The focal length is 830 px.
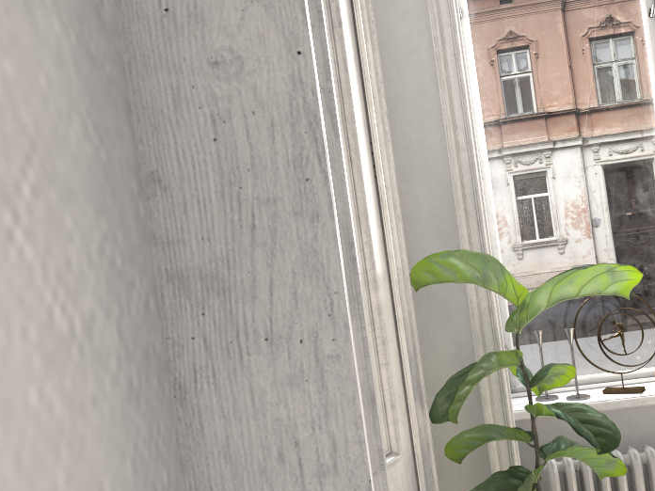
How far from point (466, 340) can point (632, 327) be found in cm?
90

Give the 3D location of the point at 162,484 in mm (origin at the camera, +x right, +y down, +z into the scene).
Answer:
(-42, 61, 211)

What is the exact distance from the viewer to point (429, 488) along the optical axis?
2.55m

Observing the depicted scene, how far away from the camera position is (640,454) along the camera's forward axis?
325 cm

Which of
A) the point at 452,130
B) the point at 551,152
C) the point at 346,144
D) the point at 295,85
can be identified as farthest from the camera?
the point at 551,152

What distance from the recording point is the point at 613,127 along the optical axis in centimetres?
362

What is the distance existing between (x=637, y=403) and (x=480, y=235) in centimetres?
95

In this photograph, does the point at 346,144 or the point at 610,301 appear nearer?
the point at 346,144

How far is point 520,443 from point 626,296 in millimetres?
995

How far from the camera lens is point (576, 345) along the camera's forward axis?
3.63 m

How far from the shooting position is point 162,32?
229 mm

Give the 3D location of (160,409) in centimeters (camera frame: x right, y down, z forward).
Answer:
(-4, 4, 22)

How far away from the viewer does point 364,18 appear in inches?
101

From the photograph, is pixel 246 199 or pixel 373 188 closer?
pixel 246 199

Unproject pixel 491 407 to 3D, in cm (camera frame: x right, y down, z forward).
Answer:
(62, 62, 315)

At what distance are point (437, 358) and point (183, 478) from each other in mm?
3017

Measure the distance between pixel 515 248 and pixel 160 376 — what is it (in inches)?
140

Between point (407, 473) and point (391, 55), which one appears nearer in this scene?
point (407, 473)

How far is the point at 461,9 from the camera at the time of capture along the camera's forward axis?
3.66 metres

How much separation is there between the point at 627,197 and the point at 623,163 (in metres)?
0.15

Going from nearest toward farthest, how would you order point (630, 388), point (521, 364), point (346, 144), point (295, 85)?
point (295, 85) < point (346, 144) < point (521, 364) < point (630, 388)

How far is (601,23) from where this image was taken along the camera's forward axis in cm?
362

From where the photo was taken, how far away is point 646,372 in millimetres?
3586
